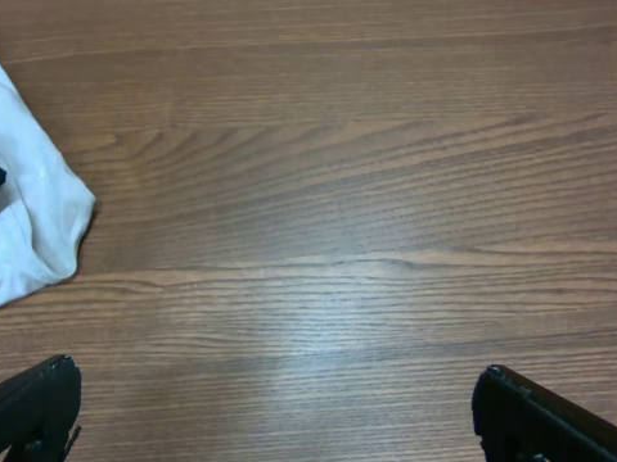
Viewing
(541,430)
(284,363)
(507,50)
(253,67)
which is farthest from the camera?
(507,50)

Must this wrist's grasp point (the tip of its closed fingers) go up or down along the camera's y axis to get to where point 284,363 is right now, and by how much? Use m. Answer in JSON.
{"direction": "down", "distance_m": 0.062}

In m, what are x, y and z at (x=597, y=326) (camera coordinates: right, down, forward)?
(0.222, 0.074, 0.335)

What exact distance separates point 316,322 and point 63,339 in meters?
0.18

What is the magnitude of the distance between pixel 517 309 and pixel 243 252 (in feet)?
0.71

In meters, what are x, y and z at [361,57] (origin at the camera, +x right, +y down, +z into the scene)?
(0.050, -0.165, 0.399)

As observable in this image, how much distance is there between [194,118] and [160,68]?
0.209 feet

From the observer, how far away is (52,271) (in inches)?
11.14

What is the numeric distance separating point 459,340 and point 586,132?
23.4 centimetres

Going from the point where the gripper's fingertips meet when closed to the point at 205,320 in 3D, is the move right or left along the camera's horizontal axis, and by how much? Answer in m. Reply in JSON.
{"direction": "left", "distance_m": 0.070}

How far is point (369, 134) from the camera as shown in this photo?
1.219 ft

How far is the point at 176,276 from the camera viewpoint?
0.31 metres

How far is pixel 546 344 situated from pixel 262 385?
216 millimetres

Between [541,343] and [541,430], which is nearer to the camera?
[541,430]

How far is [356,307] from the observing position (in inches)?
12.60

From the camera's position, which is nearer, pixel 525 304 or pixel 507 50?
pixel 525 304

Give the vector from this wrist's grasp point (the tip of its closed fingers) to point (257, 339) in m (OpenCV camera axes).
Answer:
(-0.030, 0.046, 0.210)

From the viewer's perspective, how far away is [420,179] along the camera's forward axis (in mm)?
362

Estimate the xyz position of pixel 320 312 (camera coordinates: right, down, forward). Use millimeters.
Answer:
(8, 61, 316)

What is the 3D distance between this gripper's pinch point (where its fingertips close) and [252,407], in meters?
0.22

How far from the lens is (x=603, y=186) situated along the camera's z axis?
377 millimetres

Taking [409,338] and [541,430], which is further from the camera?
[409,338]

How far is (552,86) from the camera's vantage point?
40.9cm

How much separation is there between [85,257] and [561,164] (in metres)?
0.41

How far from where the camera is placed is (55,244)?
291 millimetres

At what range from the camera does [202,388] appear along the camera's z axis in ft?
0.95

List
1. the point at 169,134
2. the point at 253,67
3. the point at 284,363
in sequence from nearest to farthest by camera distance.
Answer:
the point at 284,363, the point at 169,134, the point at 253,67
